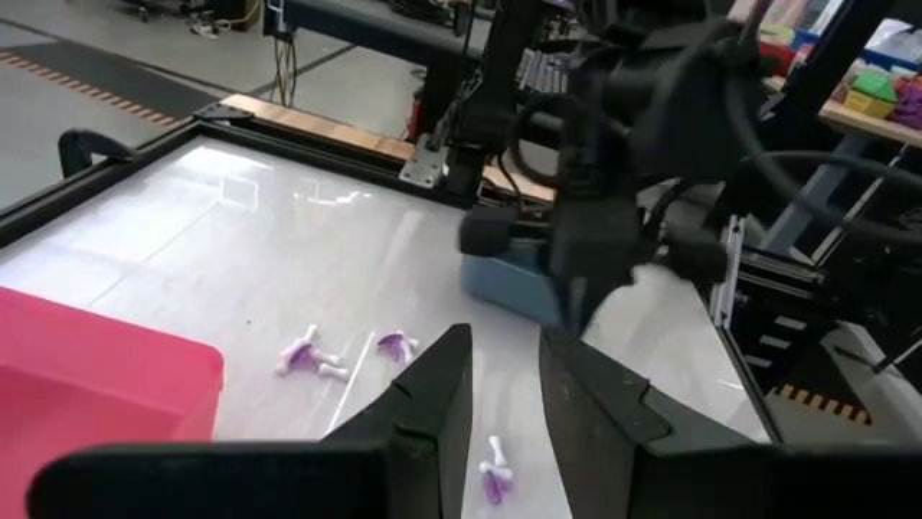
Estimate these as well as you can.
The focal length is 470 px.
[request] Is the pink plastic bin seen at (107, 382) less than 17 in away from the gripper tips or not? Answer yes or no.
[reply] Yes
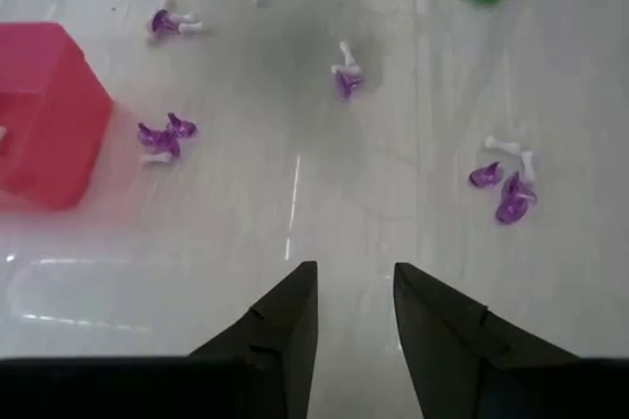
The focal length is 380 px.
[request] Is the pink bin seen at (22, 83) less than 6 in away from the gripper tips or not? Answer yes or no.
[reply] No
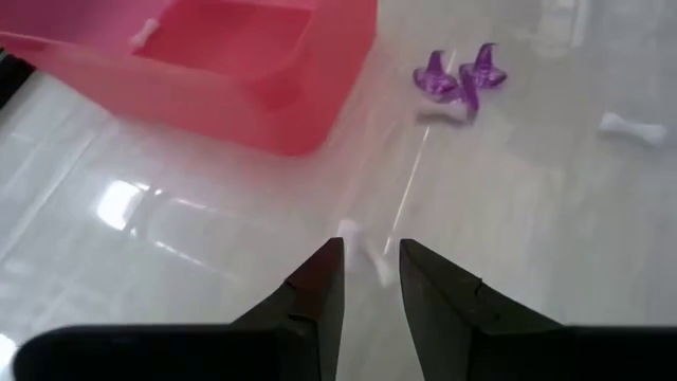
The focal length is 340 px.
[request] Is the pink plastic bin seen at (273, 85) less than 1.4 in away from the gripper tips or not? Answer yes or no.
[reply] No
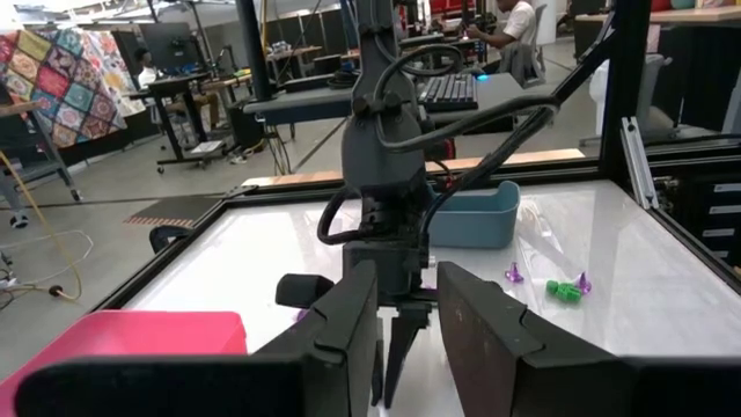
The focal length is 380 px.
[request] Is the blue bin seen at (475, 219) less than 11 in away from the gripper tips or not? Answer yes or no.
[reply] No
